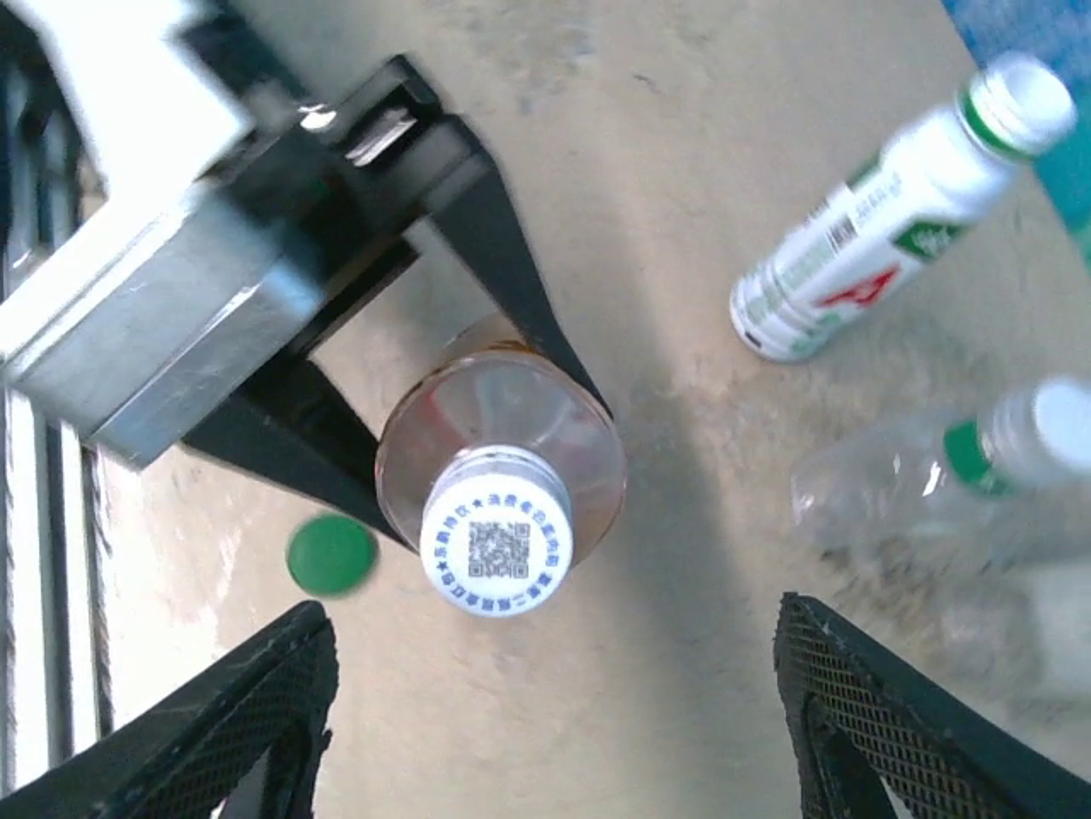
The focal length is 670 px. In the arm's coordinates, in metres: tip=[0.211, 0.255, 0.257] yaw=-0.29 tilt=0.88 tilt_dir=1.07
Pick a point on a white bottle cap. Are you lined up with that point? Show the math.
White bottle cap: pixel (498, 511)
Where the gripper would land if lowered straight down: (431, 655)
Error right in the picture ≈ -0.005 m (measured in the arm's xy plane; from this camera angle, the point appears right of the landing spot)
Error up in the picture ≈ 0.023 m
Picture right, in the arm's axes = (cos(yaw), sin(yaw)) = (cos(-0.29), sin(-0.29)) = (0.958, -0.286)
Picture up, in the arm's axes = (-sin(yaw), cos(yaw)) = (0.286, 0.958)
Move = error right × picture right + error up × picture up = -0.005 × (0.958, -0.286) + 0.023 × (0.286, 0.958) = (0.002, 0.023) m
Goal = tip + move = (0.211, 0.255) + (0.002, 0.023) = (0.213, 0.278) m
Distance to move = √(0.002² + 0.023²) = 0.023 m
Lined up (within 0.02 m)? 0.023 ≥ 0.02, so no
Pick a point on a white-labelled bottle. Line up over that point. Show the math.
White-labelled bottle: pixel (938, 178)
Where the gripper would land if lowered straight down: (431, 655)
Error right in the picture ≈ 0.193 m
Error up in the picture ≈ 0.190 m
Picture right, in the arm's axes = (cos(yaw), sin(yaw)) = (cos(-0.29), sin(-0.29)) = (0.958, -0.286)
Picture up, in the arm's axes = (-sin(yaw), cos(yaw)) = (0.286, 0.958)
Move = error right × picture right + error up × picture up = 0.193 × (0.958, -0.286) + 0.190 × (0.286, 0.958) = (0.239, 0.127) m
Goal = tip + move = (0.211, 0.255) + (0.239, 0.127) = (0.450, 0.382) m
Distance to move = √(0.239² + 0.127²) = 0.271 m
Lined up before moving (within 0.02 m)? 0.271 ≥ 0.02, so no
